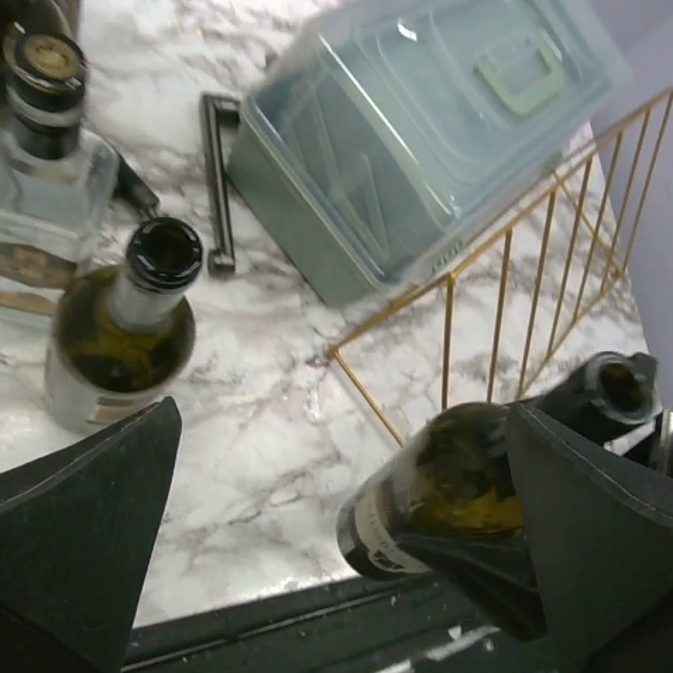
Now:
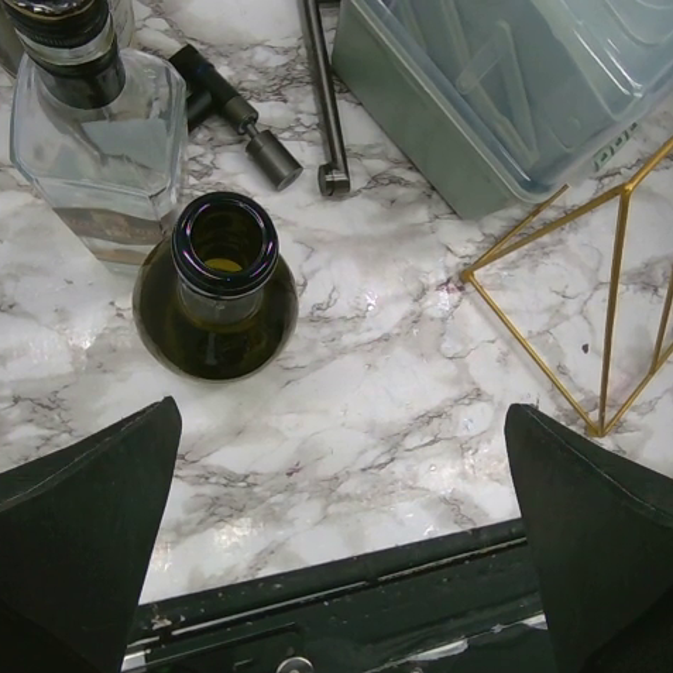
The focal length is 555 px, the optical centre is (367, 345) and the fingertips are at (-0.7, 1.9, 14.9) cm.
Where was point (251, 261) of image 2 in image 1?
[183, 269]
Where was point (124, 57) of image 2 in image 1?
[80, 131]
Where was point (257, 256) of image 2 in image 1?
[186, 264]
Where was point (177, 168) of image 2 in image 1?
[99, 222]
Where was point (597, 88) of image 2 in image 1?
[430, 208]
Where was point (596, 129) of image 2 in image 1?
[430, 238]
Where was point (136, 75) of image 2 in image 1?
[82, 144]
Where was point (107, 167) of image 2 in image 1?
[47, 208]
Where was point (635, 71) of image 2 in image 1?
[455, 199]
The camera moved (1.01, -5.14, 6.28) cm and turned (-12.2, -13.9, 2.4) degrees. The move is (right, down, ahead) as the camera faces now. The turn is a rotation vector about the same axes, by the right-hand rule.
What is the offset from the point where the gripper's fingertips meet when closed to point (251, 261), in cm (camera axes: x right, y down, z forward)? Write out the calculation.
Same point in image 1: (183, 269)
Lens distortion: small
Corrected for the turn = (183, 269) rotated by (12.2, 13.9, -2.4) degrees = (313, 155)
Disparity in y = 155 - 261 = -106 px
Pixels from centre = 155 - 345 = -190 px
Depth = (focal length · move down - pixels from centre · move ahead) / disparity = (555 · (-5.14) - (-190) · 6.28) / (-106) = (-2852.7 - (-1193.2)) / (-106) = -1659.5 / (-106) = 15.7 cm
Right of the camera = (x - centre x) · depth / focal length = (251 - 367) · 15.7 / 555 = -3.3 cm
Down from the camera = (y - centre y) · depth / focal length = (261 - 345) · 15.7 / 555 = -2.4 cm
Offset = (right, down, depth) - fingertips = (-3.3, -2.4, 15.7) - (-0.7, 1.9, 14.9) = (-2.6, -4.3, 0.8) cm
If I closed now, would that point be between the fingertips? no
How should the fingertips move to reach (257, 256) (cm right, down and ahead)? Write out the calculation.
Same point in image 1: (186, 264)
Lens distortion: small
Corrected for the turn = (186, 264) rotated by (12.2, 13.9, -2.4) degrees = (316, 149)
Disparity in y = 149 - 256 = -107 px
Pixels from centre = 149 - 345 = -196 px
Depth = (focal length · move down - pixels from centre · move ahead) / disparity = (555 · (-5.14) - (-196) · 6.28) / (-107) = (-2852.7 - (-1230.88)) / (-107) = -1621.82 / (-107) = 15.2 cm
Right of the camera = (x - centre x) · depth / focal length = (257 - 367) · 15.2 / 555 = -3.0 cm
Down from the camera = (y - centre y) · depth / focal length = (256 - 345) · 15.2 / 555 = -2.4 cm
Offset = (right, down, depth) - fingertips = (-3.0, -2.4, 15.2) - (-0.7, 1.9, 14.9) = (-2.3, -4.3, 0.3) cm
If I closed now, would that point be between the fingertips? no
